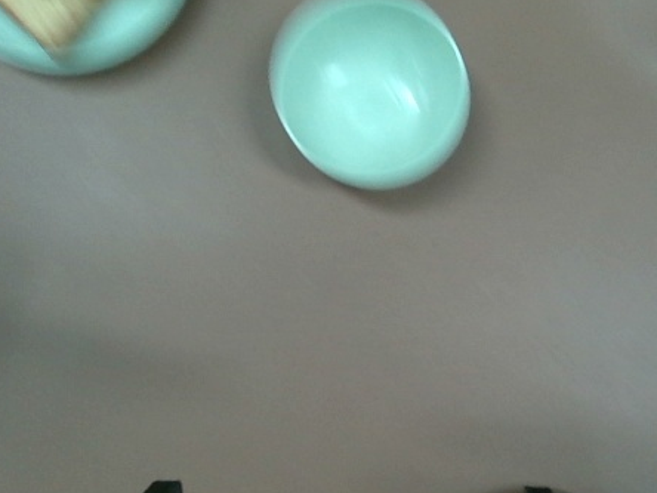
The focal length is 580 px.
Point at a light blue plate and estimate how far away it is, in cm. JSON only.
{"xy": [142, 11], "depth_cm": 42.7}
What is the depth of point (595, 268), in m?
0.46
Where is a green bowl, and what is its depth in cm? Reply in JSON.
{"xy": [370, 86], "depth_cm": 43.8}
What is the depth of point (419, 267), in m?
0.45
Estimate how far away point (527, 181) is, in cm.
45.7
